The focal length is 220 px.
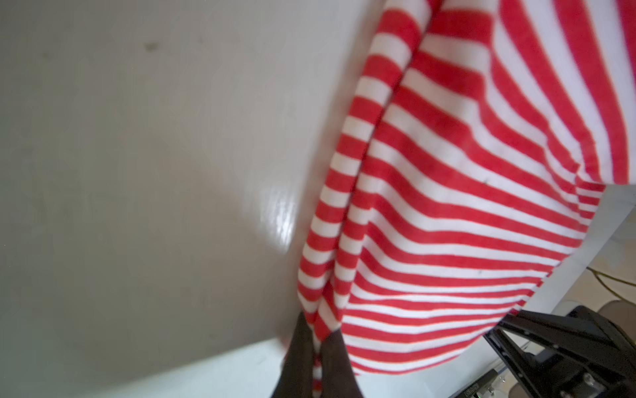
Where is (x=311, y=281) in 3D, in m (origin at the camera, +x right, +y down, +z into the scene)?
(-0.002, 0.028, 0.080)

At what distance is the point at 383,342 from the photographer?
4.44 inches

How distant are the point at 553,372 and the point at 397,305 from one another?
0.559ft

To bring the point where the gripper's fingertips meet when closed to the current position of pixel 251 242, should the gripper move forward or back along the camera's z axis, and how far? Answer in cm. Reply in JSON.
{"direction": "back", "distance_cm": 2.4}

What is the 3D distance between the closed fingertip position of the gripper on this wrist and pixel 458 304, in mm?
85

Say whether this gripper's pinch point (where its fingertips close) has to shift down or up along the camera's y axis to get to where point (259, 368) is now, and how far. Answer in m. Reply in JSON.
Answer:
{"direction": "down", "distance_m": 0.019}

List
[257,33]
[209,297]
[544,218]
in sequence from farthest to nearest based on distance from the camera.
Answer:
1. [544,218]
2. [209,297]
3. [257,33]

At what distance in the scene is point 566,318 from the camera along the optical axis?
173 mm

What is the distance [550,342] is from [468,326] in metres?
0.069

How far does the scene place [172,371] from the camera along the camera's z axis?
7.7cm

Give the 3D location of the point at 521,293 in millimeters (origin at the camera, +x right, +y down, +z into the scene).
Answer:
(147, 63, 160)

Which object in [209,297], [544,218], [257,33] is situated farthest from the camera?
[544,218]

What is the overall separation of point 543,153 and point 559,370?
0.184 metres

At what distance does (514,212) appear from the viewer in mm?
92

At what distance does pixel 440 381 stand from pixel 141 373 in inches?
12.52

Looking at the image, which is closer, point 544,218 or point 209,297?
point 209,297

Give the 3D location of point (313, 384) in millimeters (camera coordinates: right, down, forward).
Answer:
(-1, 59, 75)

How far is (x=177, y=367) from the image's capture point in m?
0.077

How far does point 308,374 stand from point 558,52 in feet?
0.350

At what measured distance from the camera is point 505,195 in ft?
0.270

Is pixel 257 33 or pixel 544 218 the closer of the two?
pixel 257 33

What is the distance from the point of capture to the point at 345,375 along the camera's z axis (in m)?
0.062

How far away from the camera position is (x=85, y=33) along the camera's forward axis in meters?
0.038

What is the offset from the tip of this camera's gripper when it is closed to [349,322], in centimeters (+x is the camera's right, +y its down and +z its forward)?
(1.5, 0.0, 0.3)

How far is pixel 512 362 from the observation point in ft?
0.585
